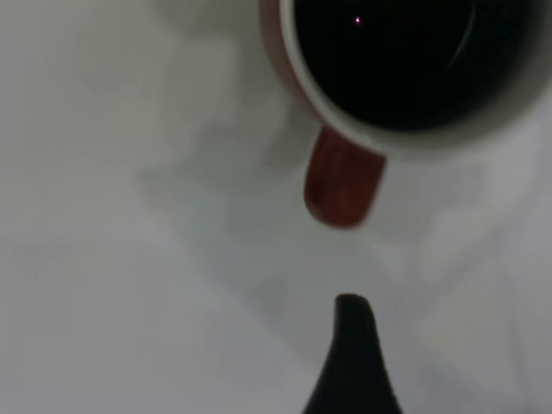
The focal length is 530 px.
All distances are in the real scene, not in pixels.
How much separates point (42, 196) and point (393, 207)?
0.169 metres

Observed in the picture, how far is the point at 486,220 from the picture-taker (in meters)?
0.266

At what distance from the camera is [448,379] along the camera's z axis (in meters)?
0.303

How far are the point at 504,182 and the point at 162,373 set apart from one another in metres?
0.205

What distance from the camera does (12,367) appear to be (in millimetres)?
288

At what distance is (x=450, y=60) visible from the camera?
0.226m

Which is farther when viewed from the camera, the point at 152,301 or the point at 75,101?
the point at 152,301

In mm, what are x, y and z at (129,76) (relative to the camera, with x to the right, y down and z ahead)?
(-67, -60, 234)

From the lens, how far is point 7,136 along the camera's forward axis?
24.1cm

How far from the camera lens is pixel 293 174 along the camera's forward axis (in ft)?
0.830

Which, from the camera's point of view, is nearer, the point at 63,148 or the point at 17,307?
the point at 63,148

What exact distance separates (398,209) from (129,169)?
0.431 feet

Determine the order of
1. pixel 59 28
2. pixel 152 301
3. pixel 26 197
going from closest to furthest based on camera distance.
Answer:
1. pixel 59 28
2. pixel 26 197
3. pixel 152 301

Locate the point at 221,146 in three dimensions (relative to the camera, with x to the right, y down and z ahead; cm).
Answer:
(-2.8, -3.1, 24.7)

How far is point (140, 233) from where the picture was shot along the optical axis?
26.2 cm

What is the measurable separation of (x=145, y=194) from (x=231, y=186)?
41 millimetres

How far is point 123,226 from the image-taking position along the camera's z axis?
260mm

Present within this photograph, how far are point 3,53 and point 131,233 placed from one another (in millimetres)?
96

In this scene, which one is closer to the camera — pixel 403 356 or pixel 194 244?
pixel 194 244

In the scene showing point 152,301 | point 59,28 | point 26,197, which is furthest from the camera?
point 152,301

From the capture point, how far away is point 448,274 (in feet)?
0.908

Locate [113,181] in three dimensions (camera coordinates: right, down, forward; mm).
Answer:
(-80, -15, 251)

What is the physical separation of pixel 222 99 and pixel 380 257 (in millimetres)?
112
